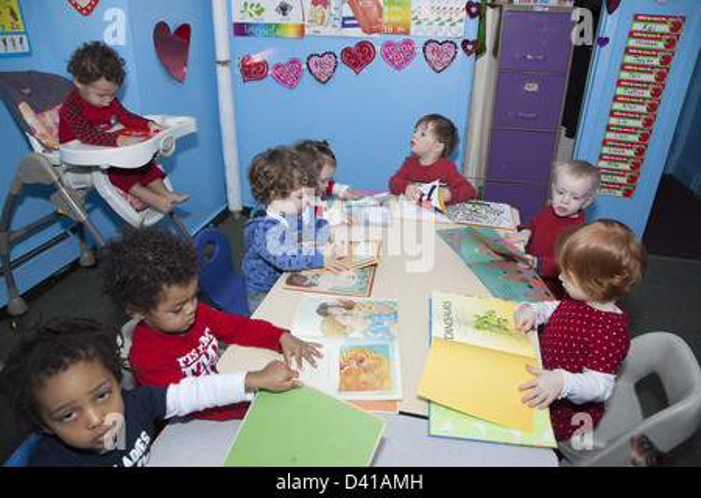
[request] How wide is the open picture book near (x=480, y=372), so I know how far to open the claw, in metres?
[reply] 0.202 metres
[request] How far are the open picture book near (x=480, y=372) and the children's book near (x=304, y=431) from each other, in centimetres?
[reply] 31.1 centimetres
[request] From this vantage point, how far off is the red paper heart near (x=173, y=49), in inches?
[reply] 91.1 inches
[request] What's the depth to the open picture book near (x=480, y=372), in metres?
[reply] 1.001 metres
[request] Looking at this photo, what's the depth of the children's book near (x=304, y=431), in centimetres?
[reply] 87.5 centimetres
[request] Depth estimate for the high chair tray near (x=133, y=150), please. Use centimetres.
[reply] 169.9 centimetres
